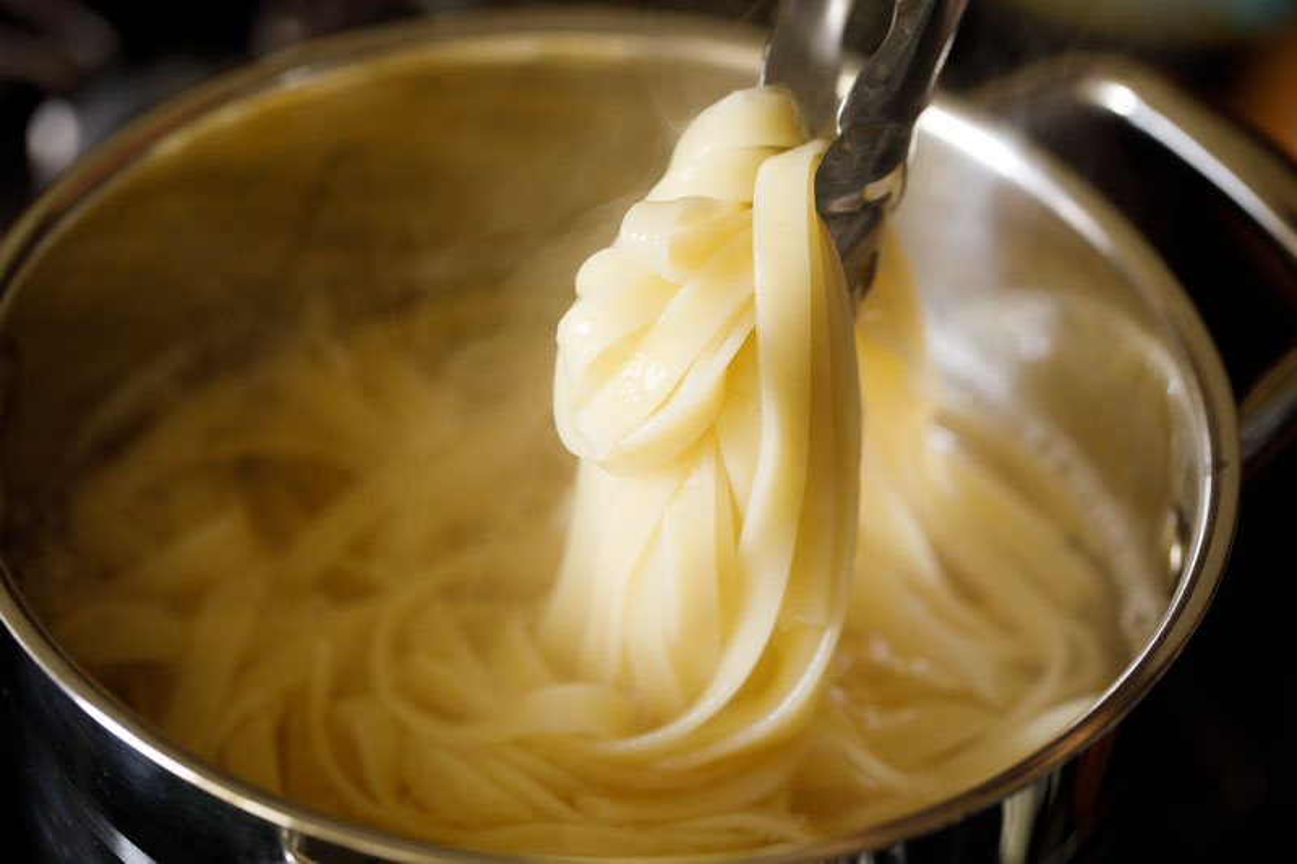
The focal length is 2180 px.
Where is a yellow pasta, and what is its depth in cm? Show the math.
Location: (610, 584)
Edge pixels: (42, 600), (1064, 527)
Apparent size = √((1064 − 42)² + (600 − 527)²) = 1025 px
Physical size ≈ 18.5 cm
Depth = focal length × physical size / apparent size = 2180 × 18.5 / 1025 = 39.3 cm
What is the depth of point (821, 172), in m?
0.346
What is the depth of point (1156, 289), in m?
0.404
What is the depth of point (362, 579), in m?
0.429
